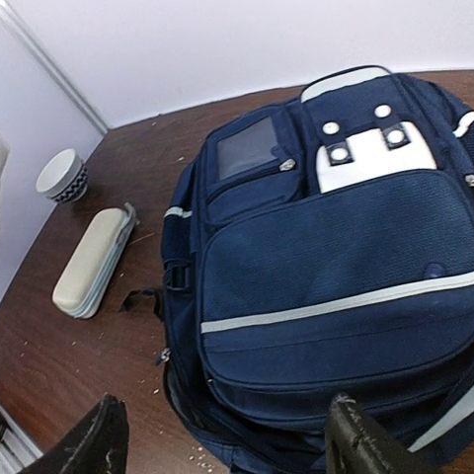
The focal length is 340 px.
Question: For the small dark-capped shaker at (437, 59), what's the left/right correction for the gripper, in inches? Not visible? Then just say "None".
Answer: None

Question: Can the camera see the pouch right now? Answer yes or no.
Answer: yes

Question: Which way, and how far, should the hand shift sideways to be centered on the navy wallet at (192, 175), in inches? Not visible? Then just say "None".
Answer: None

